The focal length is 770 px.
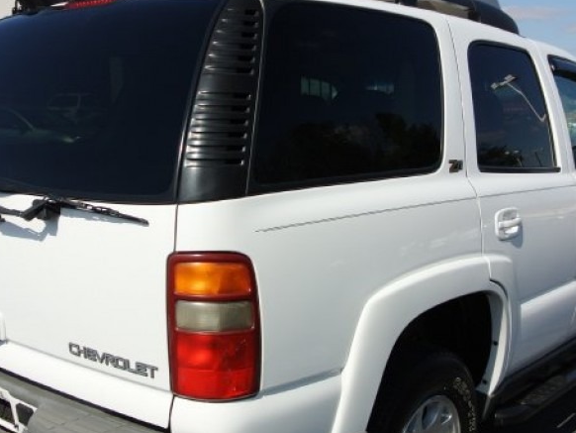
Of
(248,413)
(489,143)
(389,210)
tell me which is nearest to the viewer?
(248,413)

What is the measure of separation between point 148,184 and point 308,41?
0.74 meters

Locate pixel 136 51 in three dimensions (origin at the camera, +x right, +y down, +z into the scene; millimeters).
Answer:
(-480, -519, 2460)

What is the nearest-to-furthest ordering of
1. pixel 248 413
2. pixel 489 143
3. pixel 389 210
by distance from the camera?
pixel 248 413, pixel 389 210, pixel 489 143

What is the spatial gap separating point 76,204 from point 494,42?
2116mm

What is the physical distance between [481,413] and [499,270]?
652 millimetres

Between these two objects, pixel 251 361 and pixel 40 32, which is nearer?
pixel 251 361

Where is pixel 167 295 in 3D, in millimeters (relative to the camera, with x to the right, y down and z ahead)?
(-334, 220, 2119)

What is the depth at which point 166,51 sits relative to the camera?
93.1 inches

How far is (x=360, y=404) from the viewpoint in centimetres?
242

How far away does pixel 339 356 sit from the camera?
236 centimetres

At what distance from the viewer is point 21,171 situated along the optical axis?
2.54 m

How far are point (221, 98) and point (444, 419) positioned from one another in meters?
1.60

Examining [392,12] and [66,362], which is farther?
[392,12]

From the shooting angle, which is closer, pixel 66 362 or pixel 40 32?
pixel 66 362

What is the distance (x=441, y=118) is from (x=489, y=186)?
0.36 m

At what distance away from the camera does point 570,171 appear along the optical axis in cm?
393

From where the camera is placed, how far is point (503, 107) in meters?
3.52

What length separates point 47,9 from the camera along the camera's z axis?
3047mm

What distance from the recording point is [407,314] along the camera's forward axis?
8.43 feet

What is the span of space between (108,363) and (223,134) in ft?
2.52

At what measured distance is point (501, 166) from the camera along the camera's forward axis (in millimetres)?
3349

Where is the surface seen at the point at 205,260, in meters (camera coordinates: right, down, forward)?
(-0.22, 0.12, 2.08)
